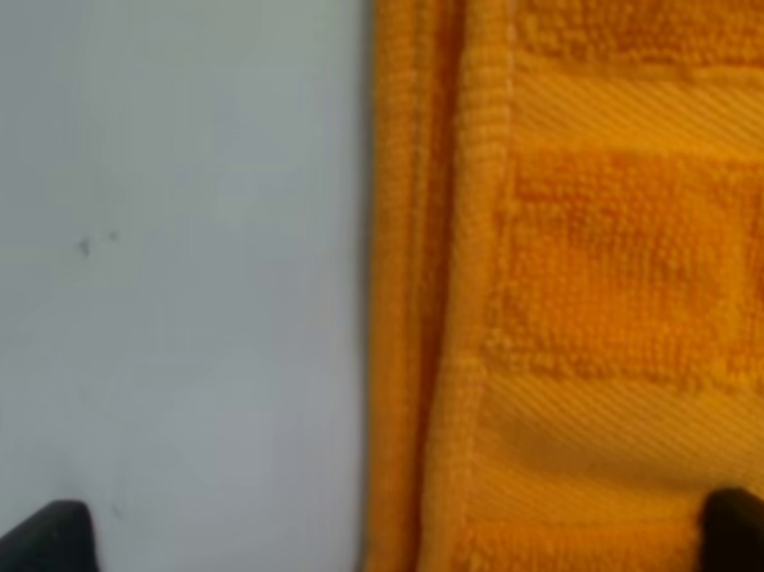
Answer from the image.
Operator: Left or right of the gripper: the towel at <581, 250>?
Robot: right
